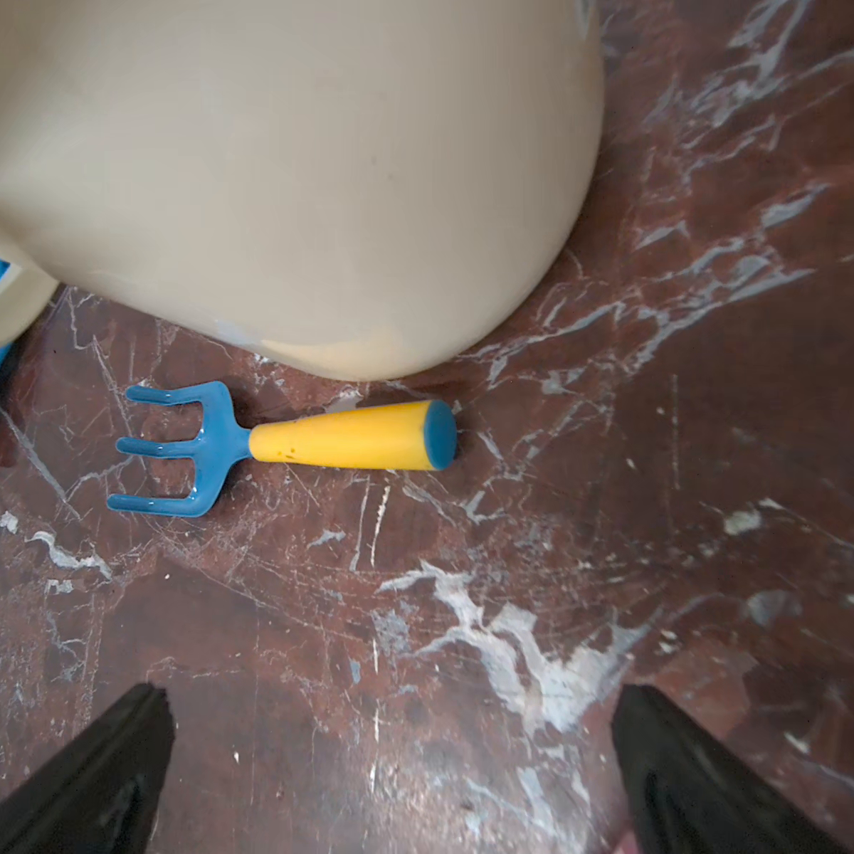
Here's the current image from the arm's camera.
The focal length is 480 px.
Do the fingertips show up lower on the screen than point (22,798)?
no
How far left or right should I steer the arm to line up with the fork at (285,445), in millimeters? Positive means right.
-50
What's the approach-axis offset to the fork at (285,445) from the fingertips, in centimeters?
13.1
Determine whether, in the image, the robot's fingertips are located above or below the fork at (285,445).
below
